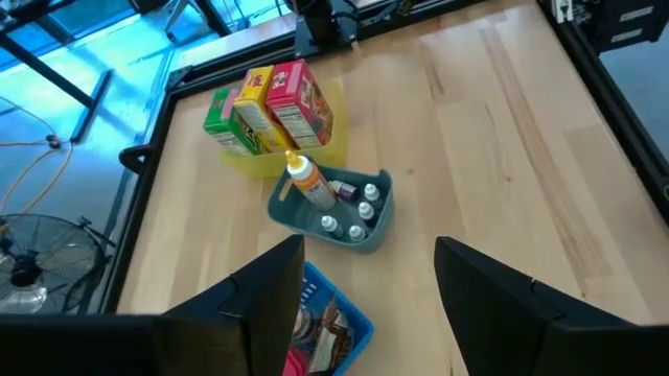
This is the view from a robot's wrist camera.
(1) Robot, how far forward along the approach axis is the cereal box seen at x=298, y=106 from your fingertips?
Solution: Roughly 14.1 inches ahead of the tips.
(2) How far forward along the gripper's pointing direction does the yellow tray seen at x=261, y=166 sit relative to the gripper's fingertips?
Solution: 15.6 inches along the approach axis.
(3) Report the horizontal and vertical correction that brings the gripper in line with the cereal box seen at x=298, y=106.
Solution: Shift 2.5 inches left and 0.4 inches up.
(4) How far is it from the fingertips to the blue basket seen at x=312, y=296?
Solution: Something like 12.9 inches.
(5) Do you need to move left to be aligned with the yellow tray seen at x=261, y=166?
Solution: Yes.
